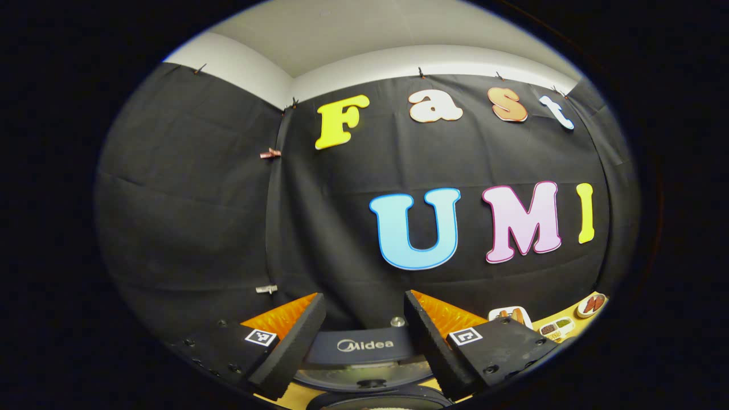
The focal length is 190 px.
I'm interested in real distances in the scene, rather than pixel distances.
The spot at pixel x=291, y=291 from the spot at pixel x=455, y=265, distance? A rough figure will do.
About 664mm apart.

The spot at pixel x=402, y=168 from the spot at pixel x=353, y=140, distance? A rough figure will do.
About 280mm apart.

The spot at pixel x=360, y=176 from the spot at pixel x=352, y=226, distance? A rough figure will do.
About 226mm apart.

From where the camera is, is the spot at pixel x=455, y=265 the more distant one compared to the spot at pixel x=269, y=94? Yes or no?
No

Range to the spot at pixel x=360, y=176? A rough figure will do.
The depth is 712mm.

Along the viewing direction, how far away is the spot at pixel x=402, y=168? A rough figure will do.
652mm from the camera.

